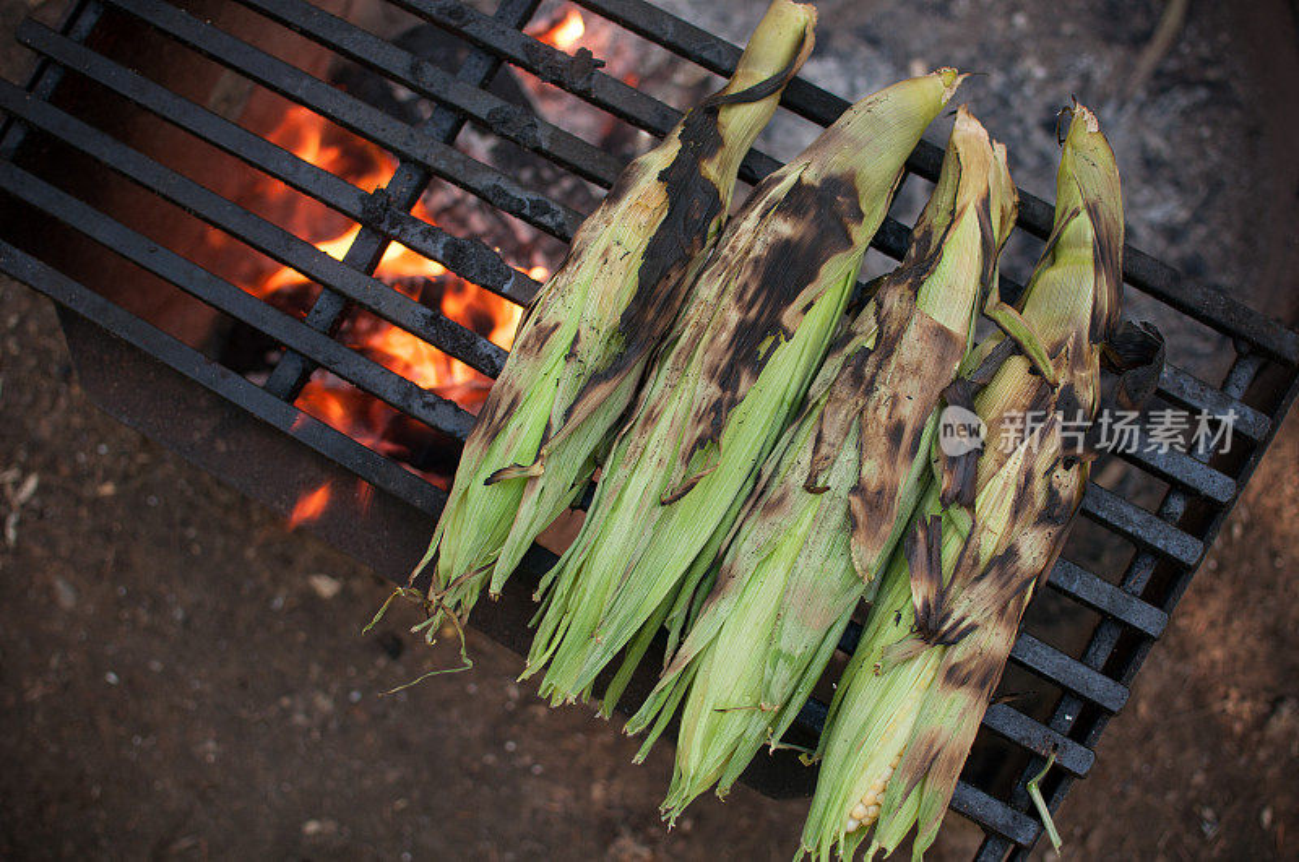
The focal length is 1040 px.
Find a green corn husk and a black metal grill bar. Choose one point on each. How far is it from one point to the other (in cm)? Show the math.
Green corn husk: pixel (837, 487), depth ≈ 35.1 cm
Black metal grill bar: pixel (289, 166), depth ≈ 43.0 cm
Offset in the image plane ≈ 24.9 cm
Depth offset = 43.0 - 35.1 = 7.9 cm
Distance = √(offset in the image plane² + depth offset²) = √(24.9² + 7.9²) = 26.1 cm
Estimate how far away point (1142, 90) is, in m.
0.557
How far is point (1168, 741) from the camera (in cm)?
54.3
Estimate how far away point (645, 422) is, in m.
0.365
